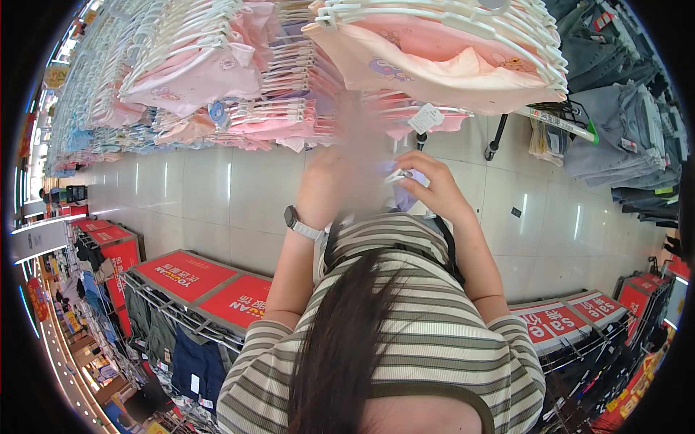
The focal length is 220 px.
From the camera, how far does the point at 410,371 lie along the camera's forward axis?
0.518 ft

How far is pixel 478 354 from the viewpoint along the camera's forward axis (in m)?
0.170

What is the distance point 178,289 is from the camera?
0.952 meters

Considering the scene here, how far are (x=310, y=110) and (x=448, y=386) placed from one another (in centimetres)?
57.3

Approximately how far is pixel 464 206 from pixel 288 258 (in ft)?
0.913

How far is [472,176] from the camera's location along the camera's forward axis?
4.374 ft

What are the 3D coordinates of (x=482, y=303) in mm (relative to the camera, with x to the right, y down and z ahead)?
(219, 161, 318)

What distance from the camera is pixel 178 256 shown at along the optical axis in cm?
134.9

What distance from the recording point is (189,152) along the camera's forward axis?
1552 mm

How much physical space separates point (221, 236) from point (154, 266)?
0.654 metres

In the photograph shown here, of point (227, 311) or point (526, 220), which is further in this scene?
point (526, 220)

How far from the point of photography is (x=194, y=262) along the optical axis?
1.333 metres

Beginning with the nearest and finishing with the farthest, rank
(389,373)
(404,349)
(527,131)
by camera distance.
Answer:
(389,373) < (404,349) < (527,131)

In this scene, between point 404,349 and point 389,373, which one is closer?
point 389,373

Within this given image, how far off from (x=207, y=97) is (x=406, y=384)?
512 millimetres

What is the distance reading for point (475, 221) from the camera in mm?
315

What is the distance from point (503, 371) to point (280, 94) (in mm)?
703

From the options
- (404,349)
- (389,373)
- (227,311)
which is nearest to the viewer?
(389,373)

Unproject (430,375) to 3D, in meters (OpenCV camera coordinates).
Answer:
(0.067, 0.148, 0.152)

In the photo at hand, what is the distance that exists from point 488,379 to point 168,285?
154.5 cm

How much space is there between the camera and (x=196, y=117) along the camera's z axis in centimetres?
52.0

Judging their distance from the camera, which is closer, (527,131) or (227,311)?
(227,311)

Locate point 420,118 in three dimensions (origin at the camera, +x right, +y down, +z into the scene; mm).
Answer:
(108, -156, 340)
